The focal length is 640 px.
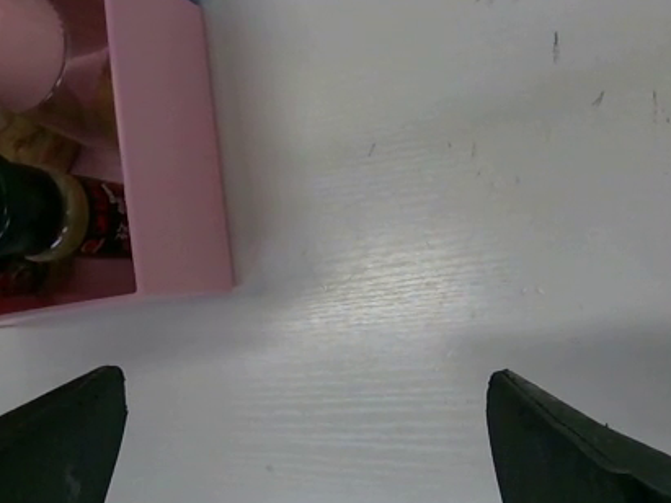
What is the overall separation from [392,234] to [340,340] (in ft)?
0.180

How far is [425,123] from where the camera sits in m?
0.287

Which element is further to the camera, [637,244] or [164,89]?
[164,89]

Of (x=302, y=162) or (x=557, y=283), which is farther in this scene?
(x=302, y=162)

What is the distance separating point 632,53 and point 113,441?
0.234 m

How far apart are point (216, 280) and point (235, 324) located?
29 millimetres

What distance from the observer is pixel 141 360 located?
345 mm

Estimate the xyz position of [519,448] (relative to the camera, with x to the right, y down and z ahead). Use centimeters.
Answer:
(3.5, 3.8, 12.0)

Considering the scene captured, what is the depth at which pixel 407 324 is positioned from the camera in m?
0.286

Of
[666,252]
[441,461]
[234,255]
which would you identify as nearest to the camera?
[666,252]

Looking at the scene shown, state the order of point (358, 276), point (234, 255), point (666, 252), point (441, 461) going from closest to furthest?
point (666, 252) < point (441, 461) < point (358, 276) < point (234, 255)

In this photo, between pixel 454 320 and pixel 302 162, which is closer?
pixel 454 320

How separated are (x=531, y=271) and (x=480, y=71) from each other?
88 mm

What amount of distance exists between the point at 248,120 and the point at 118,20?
7.7 cm

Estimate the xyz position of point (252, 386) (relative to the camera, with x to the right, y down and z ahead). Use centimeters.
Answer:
(-4.2, 6.7, 31.6)

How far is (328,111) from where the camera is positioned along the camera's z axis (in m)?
0.306

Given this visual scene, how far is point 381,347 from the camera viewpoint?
29.0 centimetres

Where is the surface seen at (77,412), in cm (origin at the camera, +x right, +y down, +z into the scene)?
(-5.0, 3.1, 12.0)

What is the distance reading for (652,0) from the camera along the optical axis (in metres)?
0.252

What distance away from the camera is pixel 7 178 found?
0.240 metres

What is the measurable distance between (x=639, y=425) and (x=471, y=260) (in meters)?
0.093

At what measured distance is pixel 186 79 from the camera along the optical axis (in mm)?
311

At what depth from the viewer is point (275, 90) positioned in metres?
0.318
